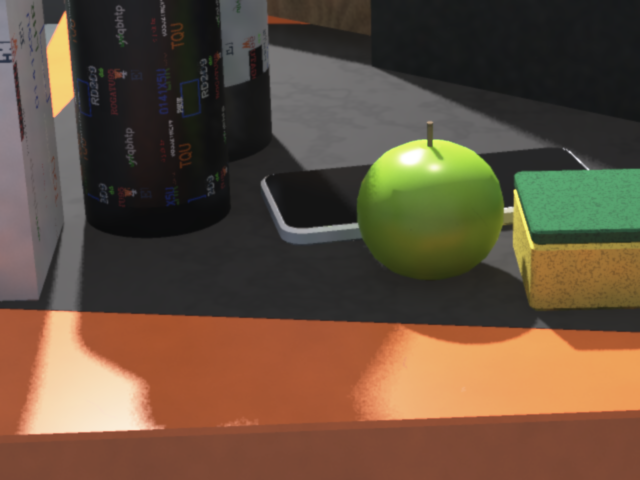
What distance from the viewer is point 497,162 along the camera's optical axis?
0.743 meters

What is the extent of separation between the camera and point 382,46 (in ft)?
3.005

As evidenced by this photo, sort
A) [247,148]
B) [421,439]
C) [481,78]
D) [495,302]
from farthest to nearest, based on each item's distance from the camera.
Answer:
[481,78] > [247,148] > [495,302] > [421,439]

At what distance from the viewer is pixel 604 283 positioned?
23.67 inches

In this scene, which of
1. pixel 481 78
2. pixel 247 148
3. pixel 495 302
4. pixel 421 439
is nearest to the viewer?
pixel 421 439

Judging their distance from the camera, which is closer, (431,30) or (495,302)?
(495,302)

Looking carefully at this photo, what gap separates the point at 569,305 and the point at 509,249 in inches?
2.61

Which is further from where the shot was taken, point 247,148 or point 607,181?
point 247,148

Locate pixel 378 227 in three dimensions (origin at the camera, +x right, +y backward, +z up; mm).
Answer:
(24, -616, 5)

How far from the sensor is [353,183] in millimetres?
722

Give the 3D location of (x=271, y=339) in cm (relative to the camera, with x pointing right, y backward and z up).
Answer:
(-1.9, -59.3, -3.8)

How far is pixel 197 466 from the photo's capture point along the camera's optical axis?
21.10 inches

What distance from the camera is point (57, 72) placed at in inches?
36.84

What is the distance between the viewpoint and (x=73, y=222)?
709 millimetres

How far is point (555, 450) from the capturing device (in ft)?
1.764

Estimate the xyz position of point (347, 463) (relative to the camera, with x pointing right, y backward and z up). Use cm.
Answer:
(1.0, -53.7, -7.8)

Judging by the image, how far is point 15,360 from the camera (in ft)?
1.912

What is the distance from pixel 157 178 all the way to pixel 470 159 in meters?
0.145

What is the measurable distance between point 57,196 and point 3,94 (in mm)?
103

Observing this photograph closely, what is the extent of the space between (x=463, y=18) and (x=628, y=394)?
0.374m

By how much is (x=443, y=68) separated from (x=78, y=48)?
0.936 feet

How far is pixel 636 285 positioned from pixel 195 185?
203 mm

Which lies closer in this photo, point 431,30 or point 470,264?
point 470,264
